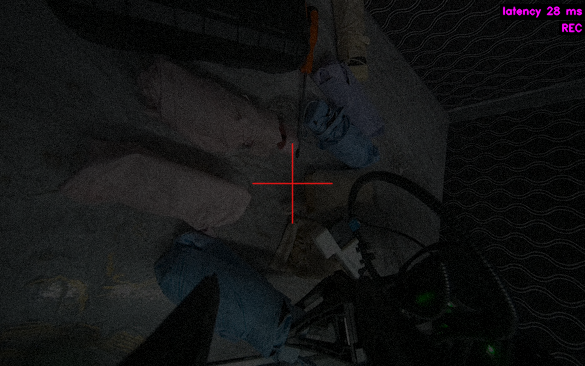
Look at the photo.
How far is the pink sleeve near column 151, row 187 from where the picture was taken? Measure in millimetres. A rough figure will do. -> 210mm.
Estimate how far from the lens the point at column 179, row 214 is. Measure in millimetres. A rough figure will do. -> 229mm.
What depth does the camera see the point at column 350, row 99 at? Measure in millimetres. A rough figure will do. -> 390mm.
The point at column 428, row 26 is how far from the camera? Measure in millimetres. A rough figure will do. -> 549mm.
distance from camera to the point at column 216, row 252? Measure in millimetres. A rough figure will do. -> 252mm.
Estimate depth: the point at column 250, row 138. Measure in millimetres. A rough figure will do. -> 270mm.
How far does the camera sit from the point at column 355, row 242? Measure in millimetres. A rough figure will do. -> 256mm.
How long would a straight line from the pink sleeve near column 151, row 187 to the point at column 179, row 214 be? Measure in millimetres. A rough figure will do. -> 40mm.
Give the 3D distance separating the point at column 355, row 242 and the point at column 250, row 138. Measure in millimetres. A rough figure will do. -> 183mm.
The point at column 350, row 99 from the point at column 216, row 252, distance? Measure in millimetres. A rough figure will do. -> 335mm.
